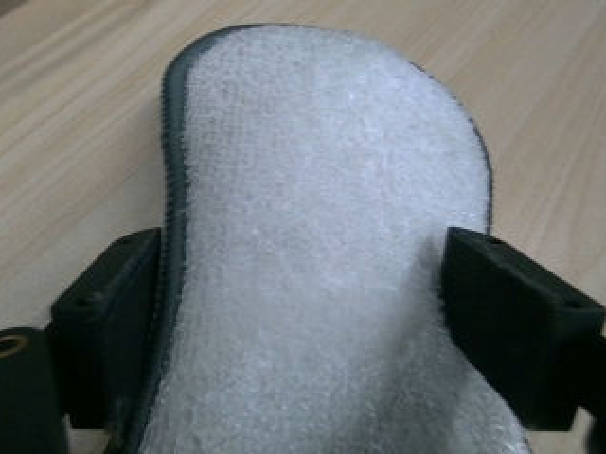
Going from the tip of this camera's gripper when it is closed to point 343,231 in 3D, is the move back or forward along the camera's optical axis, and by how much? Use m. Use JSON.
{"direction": "back", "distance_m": 0.018}

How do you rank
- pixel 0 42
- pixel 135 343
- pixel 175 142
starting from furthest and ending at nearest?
pixel 0 42, pixel 175 142, pixel 135 343

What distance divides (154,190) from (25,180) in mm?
36

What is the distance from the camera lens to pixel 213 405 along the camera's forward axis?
0.07 metres

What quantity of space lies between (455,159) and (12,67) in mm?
136

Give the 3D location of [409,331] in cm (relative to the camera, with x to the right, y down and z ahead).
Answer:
(2.3, 2.3, 9.2)

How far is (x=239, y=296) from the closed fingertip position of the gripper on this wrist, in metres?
0.03

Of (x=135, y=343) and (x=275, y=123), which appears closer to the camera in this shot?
(x=135, y=343)

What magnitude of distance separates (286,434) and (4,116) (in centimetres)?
11.8

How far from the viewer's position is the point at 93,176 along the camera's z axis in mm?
113

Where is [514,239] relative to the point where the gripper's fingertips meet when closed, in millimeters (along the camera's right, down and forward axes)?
(66, -4, 21)

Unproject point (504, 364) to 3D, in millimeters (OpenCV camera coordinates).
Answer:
(36, 25, 78)

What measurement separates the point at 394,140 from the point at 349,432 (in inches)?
2.78

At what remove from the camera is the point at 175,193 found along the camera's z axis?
3.61 inches

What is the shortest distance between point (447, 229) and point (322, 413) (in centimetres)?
4.9

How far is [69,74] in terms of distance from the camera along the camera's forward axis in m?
0.12

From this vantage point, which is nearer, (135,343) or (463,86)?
(135,343)

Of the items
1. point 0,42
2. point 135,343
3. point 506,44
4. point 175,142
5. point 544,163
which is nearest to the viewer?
point 135,343

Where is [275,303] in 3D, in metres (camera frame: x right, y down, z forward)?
(-0.006, 0.016, 0.085)

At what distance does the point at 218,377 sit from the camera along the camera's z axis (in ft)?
0.25

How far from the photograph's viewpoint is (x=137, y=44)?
13.4 centimetres

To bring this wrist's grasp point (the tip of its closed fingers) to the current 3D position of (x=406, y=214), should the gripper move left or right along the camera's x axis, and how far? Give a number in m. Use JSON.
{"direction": "right", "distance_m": 0.025}

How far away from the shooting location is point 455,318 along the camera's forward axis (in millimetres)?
92

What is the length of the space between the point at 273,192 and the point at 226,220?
1.3 centimetres

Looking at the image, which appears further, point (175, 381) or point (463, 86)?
point (463, 86)

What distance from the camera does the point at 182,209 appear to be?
0.09 meters

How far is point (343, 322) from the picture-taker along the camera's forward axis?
8.8 centimetres
